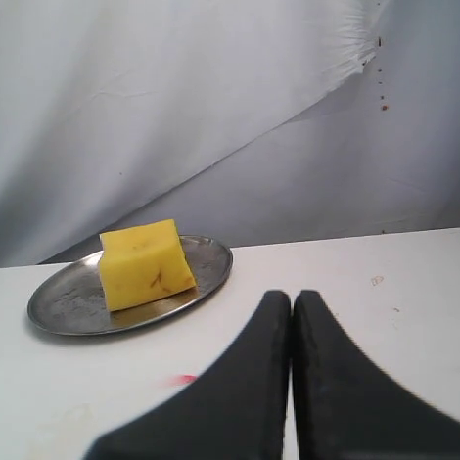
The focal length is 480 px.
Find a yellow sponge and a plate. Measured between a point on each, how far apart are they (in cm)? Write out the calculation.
Yellow sponge: pixel (143, 266), depth ~ 59.3 cm
Plate: pixel (67, 305), depth ~ 62.5 cm
Difference across the image ~ 11.9 cm
Depth difference = 62.5 - 59.3 = 3.2 cm
Straight-line distance = sqrt(difference across the image**2 + depth difference**2) = sqrt(11.9**2 + 3.2**2) = 12.3 cm
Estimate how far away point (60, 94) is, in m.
0.860
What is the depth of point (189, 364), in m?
0.487
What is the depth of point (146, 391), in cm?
45.7
